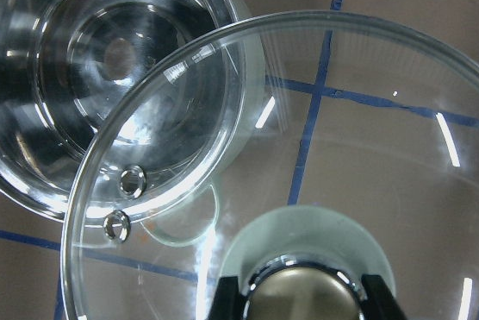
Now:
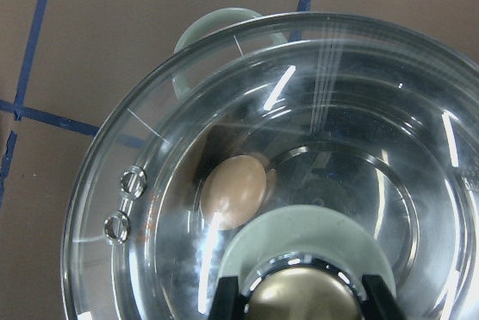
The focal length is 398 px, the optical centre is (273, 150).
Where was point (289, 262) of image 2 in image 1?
moved
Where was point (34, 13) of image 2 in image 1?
out of view
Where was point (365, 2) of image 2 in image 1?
out of view
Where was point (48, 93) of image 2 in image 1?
out of view
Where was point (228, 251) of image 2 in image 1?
moved
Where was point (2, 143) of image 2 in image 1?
out of view
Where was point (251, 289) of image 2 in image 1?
moved
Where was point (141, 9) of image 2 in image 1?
out of view
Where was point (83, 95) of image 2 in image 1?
out of view
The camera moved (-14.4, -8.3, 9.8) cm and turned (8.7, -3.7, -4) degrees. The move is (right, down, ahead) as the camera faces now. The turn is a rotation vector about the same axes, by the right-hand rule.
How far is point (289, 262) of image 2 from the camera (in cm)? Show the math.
Same point in image 1: it moved, so can't triangulate
Depth by eye ≈ 14.0 cm
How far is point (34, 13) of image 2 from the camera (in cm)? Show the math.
Same point in image 1: out of view, so can't triangulate
Depth by eye ≈ 37.4 cm
